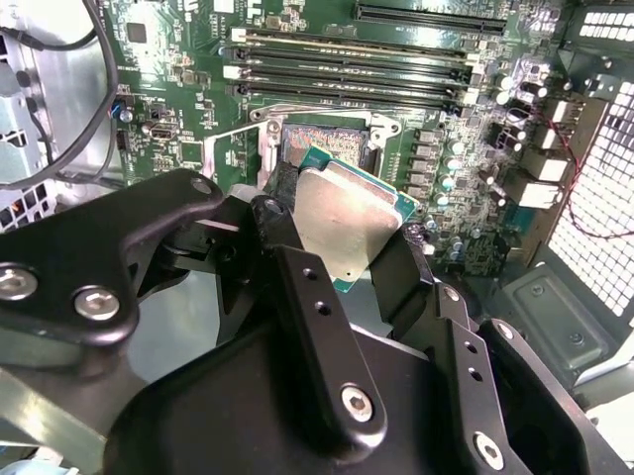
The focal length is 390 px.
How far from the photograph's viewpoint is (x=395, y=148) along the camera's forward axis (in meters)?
0.28

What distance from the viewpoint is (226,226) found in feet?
0.37

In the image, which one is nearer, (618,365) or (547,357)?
(618,365)

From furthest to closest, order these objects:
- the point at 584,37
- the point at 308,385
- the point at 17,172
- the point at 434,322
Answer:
the point at 584,37, the point at 17,172, the point at 434,322, the point at 308,385

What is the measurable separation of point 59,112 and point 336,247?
0.795 ft

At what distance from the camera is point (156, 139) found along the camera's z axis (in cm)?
27.0

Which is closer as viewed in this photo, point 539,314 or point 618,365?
point 618,365

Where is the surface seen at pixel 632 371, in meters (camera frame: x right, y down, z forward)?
(0.159, 0.069, 0.195)

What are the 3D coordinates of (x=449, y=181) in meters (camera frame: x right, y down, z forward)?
(0.096, -0.039, 0.282)

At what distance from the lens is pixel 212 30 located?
0.24 metres

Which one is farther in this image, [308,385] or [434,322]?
[434,322]

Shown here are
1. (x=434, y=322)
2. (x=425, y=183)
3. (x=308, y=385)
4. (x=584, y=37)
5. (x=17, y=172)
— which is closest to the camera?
(x=308, y=385)

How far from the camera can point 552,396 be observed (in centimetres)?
9.0

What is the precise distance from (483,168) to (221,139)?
19.0 centimetres

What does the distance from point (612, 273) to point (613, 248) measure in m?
0.01

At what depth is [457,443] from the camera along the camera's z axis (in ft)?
0.22

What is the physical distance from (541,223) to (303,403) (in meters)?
0.28

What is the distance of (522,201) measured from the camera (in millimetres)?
268

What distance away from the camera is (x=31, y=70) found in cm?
25.9

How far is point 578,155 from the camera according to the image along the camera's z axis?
0.25m

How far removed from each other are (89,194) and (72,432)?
296 millimetres

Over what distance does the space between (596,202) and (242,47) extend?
9.20 inches

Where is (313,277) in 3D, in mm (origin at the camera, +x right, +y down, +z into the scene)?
(-1, 10, 90)
